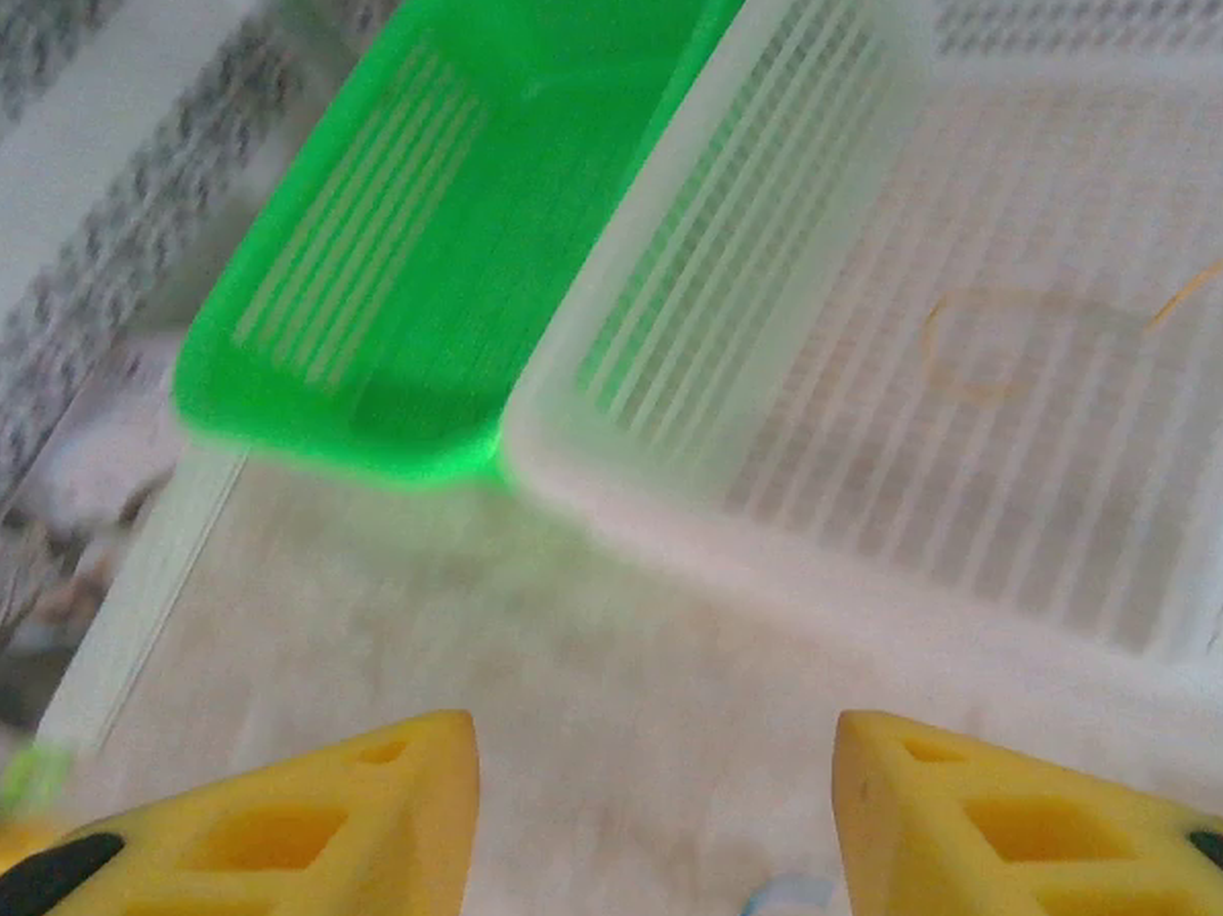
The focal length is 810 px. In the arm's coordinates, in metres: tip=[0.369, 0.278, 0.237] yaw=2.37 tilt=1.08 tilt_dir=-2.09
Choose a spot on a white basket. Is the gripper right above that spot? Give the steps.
White basket: at (912, 130)
Spot straight below the gripper: (939, 884)
Offset right in the picture: about 0.054 m (measured parallel to the ground, though from here the point appears left of the landing spot)
Offset up in the picture: about 0.341 m
Picture right, in the arm's axes = (cos(yaw), sin(yaw)) = (cos(2.37), sin(2.37)) = (-0.717, 0.697)
Picture up, in the arm's axes = (-sin(yaw), cos(yaw)) = (-0.697, -0.717)
Move = offset right * picture right + offset up * picture up = 0.054 * (-0.717, 0.697) + 0.341 * (-0.697, -0.717) = (-0.276, -0.207) m
Target = tip + move = (0.369, 0.278) + (-0.276, -0.207) = (0.093, 0.071) m
Distance to move = sqrt((-0.276)^2 + (-0.207)^2) = 0.345 m
Lined up (within 0.02 m)? 0.345 >= 0.02, so no
